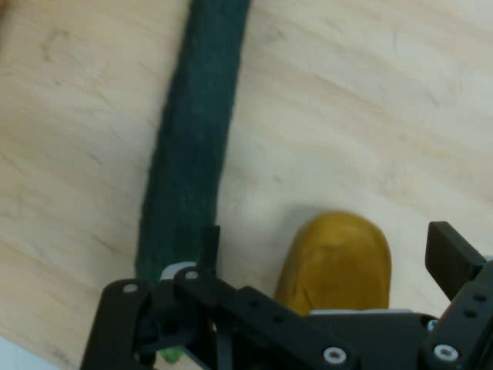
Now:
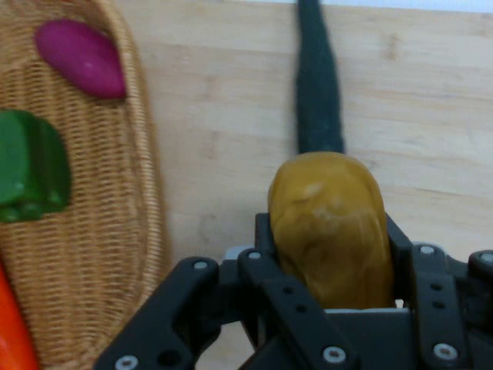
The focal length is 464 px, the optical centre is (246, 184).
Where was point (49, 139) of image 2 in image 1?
out of view
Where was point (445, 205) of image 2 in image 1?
[339, 104]
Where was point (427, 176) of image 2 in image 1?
[332, 67]
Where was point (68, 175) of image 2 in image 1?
out of view
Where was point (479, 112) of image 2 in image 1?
[412, 14]
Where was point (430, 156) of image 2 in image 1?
[343, 45]
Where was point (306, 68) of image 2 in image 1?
out of view
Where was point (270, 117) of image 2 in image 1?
out of view
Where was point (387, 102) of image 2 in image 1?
out of view
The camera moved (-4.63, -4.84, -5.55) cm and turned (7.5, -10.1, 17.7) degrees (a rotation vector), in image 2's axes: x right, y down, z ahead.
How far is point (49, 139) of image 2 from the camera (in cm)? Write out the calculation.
Same point in image 1: out of view, so can't triangulate
Depth by eye: about 37.3 cm
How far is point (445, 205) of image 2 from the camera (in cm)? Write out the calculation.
Same point in image 1: (339, 104)
Lens distortion: small
Corrected for the turn = (339, 104) rotated by (-7.5, 10.1, -17.7) degrees = (403, 125)
Shift in y = 125 - 205 = -80 px
Pixels from centre = 125 - 184 = -59 px
Depth = (focal length * move down - pixels from centre * move ahead) / shift = (464 * (-4.84) - (-59) * (-5.55)) / (-80) = (-2245.76 - 327.45) / (-80) = -2573.21 / (-80) = 32.2 cm
